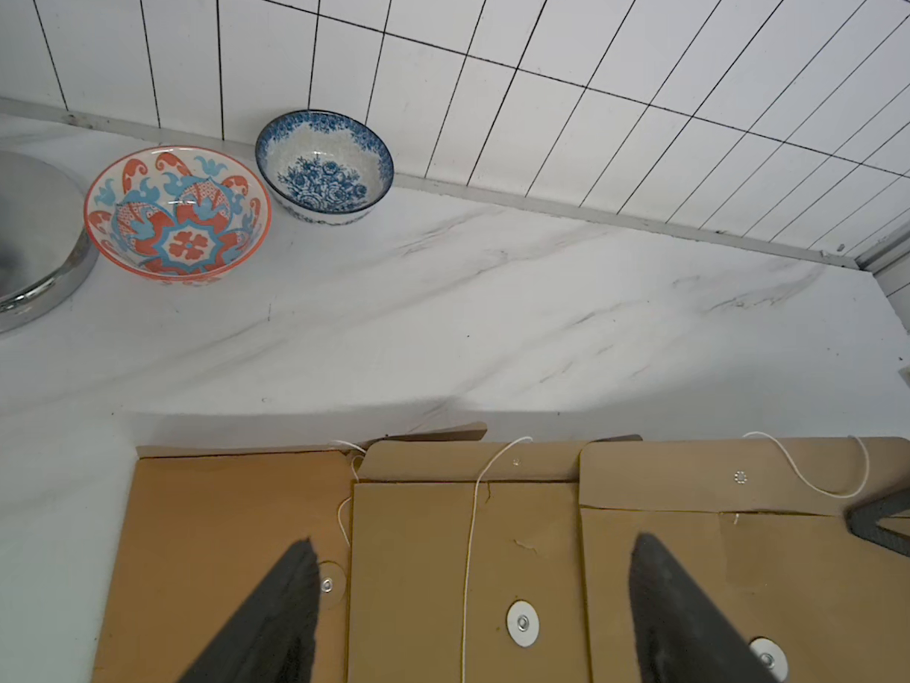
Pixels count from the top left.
Please give the three-axis offset from the jaws to the small white washer at x=521, y=613. A rough figure will do.
Right by 5 centimeters, then down by 26 centimeters, then forward by 14 centimeters
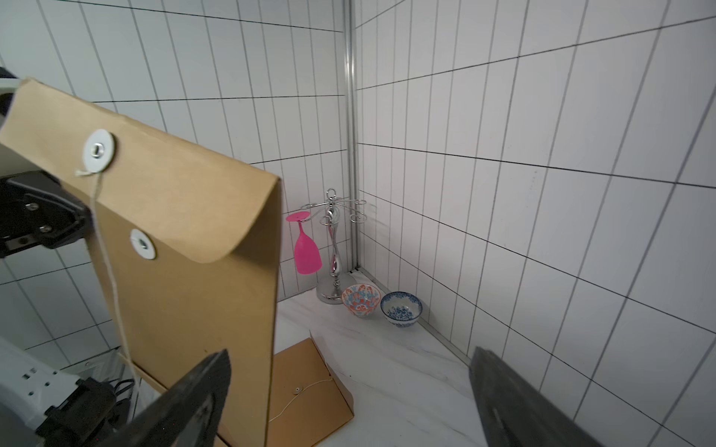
Please give the three-axis offset from the jaws to the small white washer at x=98, y=152. A rough figure will do.
Left by 15 centimeters, then up by 6 centimeters, then forward by 9 centimeters
